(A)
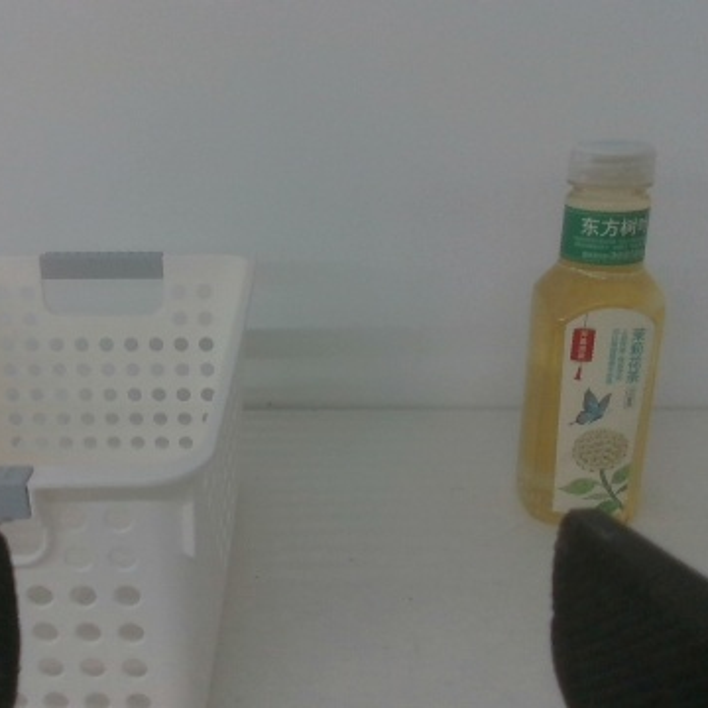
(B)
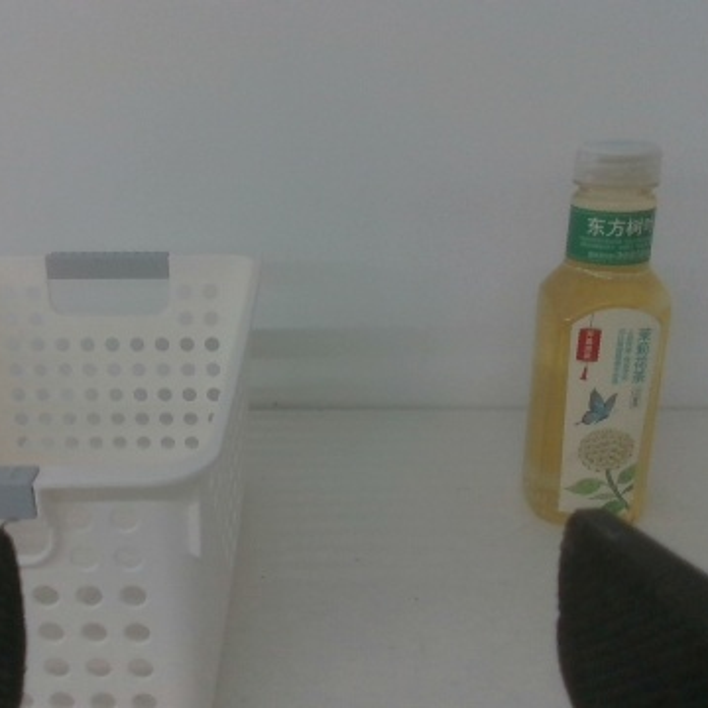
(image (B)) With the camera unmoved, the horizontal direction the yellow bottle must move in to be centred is left.
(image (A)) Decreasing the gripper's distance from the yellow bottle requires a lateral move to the right.
